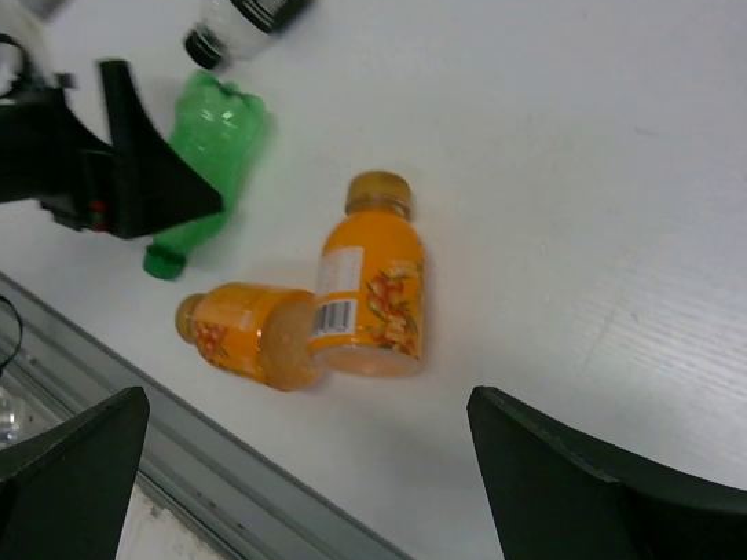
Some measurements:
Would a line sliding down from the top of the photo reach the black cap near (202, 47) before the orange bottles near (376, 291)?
yes
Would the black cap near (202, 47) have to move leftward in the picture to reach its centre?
no
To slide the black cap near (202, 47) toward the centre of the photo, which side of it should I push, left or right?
left
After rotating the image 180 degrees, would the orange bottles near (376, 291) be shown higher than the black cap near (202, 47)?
yes
